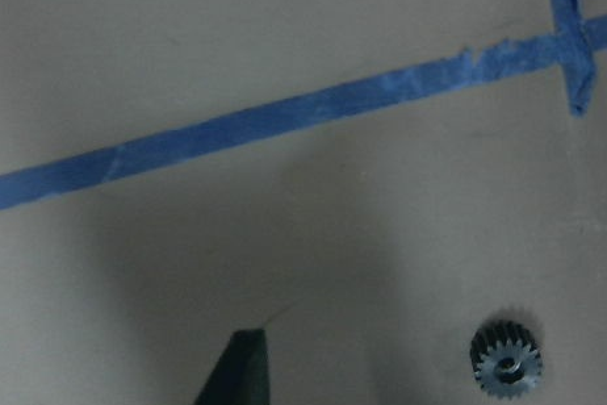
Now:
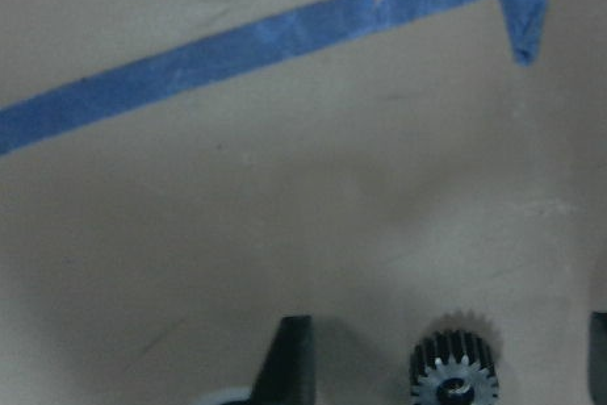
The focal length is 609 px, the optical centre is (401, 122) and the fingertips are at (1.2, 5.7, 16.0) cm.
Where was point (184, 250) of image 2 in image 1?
[303, 247]
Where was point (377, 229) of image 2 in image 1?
[454, 237]
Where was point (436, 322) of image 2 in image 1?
[493, 314]
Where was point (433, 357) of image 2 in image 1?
[494, 340]
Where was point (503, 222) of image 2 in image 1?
[552, 236]
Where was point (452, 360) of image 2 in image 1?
[509, 343]
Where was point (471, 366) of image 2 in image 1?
[523, 348]
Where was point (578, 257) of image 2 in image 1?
out of view
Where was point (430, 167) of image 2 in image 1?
[499, 191]
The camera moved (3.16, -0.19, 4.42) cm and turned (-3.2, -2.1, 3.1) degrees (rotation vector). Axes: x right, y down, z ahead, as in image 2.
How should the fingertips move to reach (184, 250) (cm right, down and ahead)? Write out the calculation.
Same point in image 1: (303, 247)
Lens distortion: small
Without the rotation = (303, 247) rotated by (3.2, 2.1, -3.1) degrees = (333, 216)
Disparity in x = 333 - 184 = 149 px
Pixels from centre = 333 - 401 = -68 px
Depth = (focal length * move right - pixels from centre * move ahead) / disparity = (609 * 3.16 - (-68) * 4.42) / 149 = (1924.44 - (-300.56)) / 149 = 2225 / 149 = 14.9 cm
Right of the camera = (x - centre x) * depth / focal length = (184 - 401) * 14.9 / 609 = -5.3 cm
Down from the camera = (y - centre y) * depth / focal length = (250 - 122) * 14.9 / 609 = 3.1 cm
From the fingertips = (right, down, depth) - fingertips = (-5.3, 3.1, 14.9) - (1.2, 5.7, 16.0) = (-6.5, -2.6, -1.1) cm
Is that point where the fingertips would close? no
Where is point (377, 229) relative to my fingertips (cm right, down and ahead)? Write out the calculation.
Same point in image 1: (454, 237)
Lens distortion: small
Without the rotation = (454, 237) rotated by (3.2, 2.1, -3.1) degrees = (481, 199)
Disparity in x = 481 - 377 = 104 px
Pixels from centre = 481 - 401 = 80 px
Depth = (focal length * move right - pixels from centre * move ahead) / disparity = (609 * 3.16 - 80 * 4.42) / 104 = (1924.44 - 353.6) / 104 = 1570.84 / 104 = 15.1 cm
Right of the camera = (x - centre x) * depth / focal length = (377 - 401) * 15.1 / 609 = -0.6 cm
Down from the camera = (y - centre y) * depth / focal length = (229 - 122) * 15.1 / 609 = 2.7 cm
From the fingertips = (right, down, depth) - fingertips = (-0.6, 2.7, 15.1) - (1.2, 5.7, 16.0) = (-1.8, -3.0, -0.9) cm
Is that point where the fingertips would close? no
